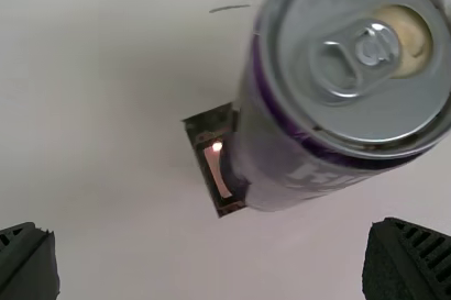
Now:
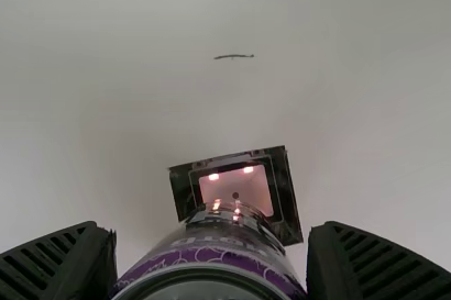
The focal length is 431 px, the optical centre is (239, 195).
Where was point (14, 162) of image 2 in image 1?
[19, 135]
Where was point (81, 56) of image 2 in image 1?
[80, 23]
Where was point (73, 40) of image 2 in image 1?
[69, 9]
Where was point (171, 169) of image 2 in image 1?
[185, 121]
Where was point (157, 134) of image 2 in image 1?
[167, 88]
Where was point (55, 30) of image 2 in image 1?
[50, 1]
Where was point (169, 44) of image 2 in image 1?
[167, 4]
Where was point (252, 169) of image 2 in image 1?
hidden
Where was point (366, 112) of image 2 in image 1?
hidden
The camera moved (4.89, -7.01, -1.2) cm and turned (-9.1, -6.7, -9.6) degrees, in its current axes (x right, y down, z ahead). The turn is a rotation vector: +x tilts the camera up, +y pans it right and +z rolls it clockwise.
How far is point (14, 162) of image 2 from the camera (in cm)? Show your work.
In image 1: (19, 135)
Lens distortion: small
Without the rotation = (19, 135) rotated by (9.1, 6.7, 9.6) degrees = (90, 36)
Shift in y = 36 - 162 = -126 px
Pixels from centre = 36 - 195 = -159 px
Depth = (focal length * move down - pixels from centre * move ahead) / shift = (431 * (-7.01) - (-159) * (-1.2)) / (-126) = (-3021.31 - 190.8) / (-126) = -3212.11 / (-126) = 25.5 cm
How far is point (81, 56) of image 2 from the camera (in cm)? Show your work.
In image 1: (80, 23)
Lens distortion: small
Without the rotation = (80, 23) rotated by (9.1, 6.7, 9.6) degrees = (162, -77)
Shift in y = -77 - 56 = -133 px
Pixels from centre = -77 - 195 = -272 px
Depth = (focal length * move down - pixels from centre * move ahead) / shift = (431 * (-7.01) - (-272) * (-1.2)) / (-133) = (-3021.31 - 326.4) / (-133) = -3347.71 / (-133) = 25.2 cm
